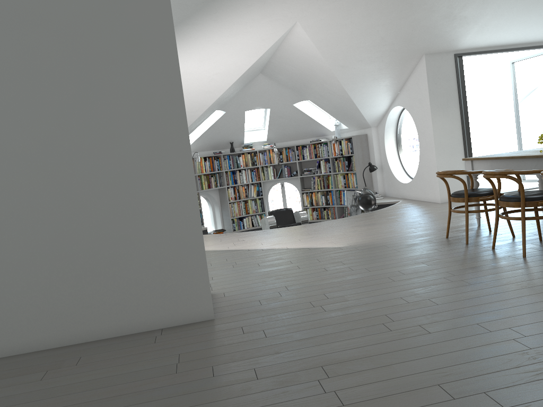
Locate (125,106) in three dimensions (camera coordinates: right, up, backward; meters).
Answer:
(-0.98, 0.56, -3.17)

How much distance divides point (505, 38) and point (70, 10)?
6.97 meters

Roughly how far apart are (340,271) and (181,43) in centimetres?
385

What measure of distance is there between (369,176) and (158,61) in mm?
7614

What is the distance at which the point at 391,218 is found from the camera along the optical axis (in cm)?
683

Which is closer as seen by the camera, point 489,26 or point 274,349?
point 274,349

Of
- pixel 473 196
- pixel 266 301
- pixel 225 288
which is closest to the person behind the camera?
pixel 266 301

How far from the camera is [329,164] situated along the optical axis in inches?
436

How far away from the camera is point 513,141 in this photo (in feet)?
34.4

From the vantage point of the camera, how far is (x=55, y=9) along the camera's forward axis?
121 inches

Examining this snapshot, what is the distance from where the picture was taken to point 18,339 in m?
3.11

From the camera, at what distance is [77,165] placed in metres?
3.13

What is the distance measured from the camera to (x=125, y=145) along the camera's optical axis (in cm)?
318

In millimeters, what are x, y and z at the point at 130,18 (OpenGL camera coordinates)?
(-944, 1148, -3151)

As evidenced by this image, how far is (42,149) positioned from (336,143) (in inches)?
327

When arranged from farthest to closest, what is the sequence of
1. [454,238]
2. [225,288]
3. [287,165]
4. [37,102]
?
1. [287,165]
2. [454,238]
3. [225,288]
4. [37,102]

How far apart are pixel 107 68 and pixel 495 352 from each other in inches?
112

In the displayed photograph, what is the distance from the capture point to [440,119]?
7723 mm

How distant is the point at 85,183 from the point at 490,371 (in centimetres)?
260

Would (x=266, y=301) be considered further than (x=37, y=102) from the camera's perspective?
Yes

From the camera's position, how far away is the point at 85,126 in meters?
3.13

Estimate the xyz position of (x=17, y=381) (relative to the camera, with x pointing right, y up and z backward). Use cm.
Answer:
(-144, -109, -267)

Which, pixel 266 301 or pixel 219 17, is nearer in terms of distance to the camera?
pixel 266 301
